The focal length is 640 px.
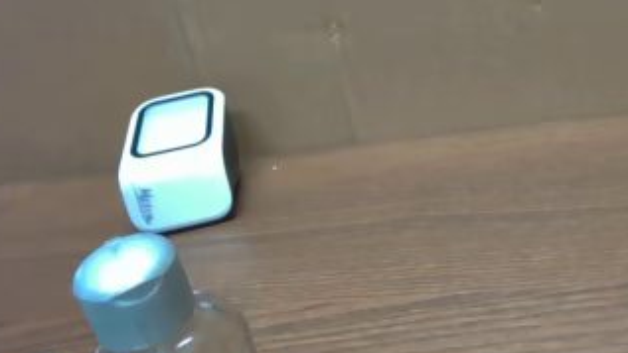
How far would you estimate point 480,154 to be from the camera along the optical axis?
0.57m

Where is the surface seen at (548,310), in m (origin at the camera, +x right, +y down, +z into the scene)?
(0.140, 0.080, 0.367)

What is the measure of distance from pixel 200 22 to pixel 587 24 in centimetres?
36.9

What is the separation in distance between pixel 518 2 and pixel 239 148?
327mm

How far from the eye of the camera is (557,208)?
1.511ft

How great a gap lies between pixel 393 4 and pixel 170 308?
1.439 feet

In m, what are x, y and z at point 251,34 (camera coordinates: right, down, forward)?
(-0.058, -0.139, 0.637)

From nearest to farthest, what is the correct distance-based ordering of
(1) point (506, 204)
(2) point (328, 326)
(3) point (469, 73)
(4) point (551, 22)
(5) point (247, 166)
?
(2) point (328, 326)
(1) point (506, 204)
(4) point (551, 22)
(3) point (469, 73)
(5) point (247, 166)

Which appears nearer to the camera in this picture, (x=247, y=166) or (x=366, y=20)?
(x=366, y=20)

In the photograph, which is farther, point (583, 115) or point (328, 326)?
point (583, 115)

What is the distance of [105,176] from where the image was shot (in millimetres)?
751

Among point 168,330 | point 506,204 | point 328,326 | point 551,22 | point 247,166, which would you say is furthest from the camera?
point 247,166

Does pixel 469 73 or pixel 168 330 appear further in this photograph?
pixel 469 73

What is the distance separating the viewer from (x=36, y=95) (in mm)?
747

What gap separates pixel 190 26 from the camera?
2.138ft

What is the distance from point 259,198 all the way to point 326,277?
0.529ft

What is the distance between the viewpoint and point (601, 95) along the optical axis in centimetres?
56.6

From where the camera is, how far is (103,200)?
27.07 inches

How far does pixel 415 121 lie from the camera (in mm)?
632

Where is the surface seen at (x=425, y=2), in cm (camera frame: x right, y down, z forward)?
(10.3, -15.9, 57.3)

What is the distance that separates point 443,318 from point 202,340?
21.1 centimetres

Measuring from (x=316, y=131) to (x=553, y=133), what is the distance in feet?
0.78

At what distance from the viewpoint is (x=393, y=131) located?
0.64 m
